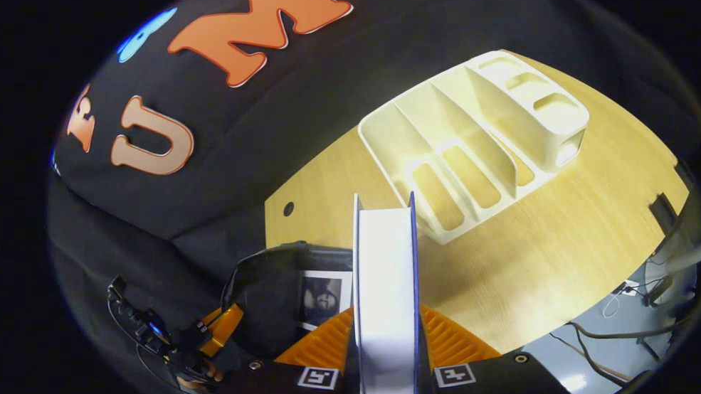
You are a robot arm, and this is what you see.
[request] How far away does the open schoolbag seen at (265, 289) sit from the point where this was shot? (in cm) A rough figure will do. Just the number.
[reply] 40
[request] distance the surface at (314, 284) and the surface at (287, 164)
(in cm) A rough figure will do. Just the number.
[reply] 48
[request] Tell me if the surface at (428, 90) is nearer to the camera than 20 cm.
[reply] No.
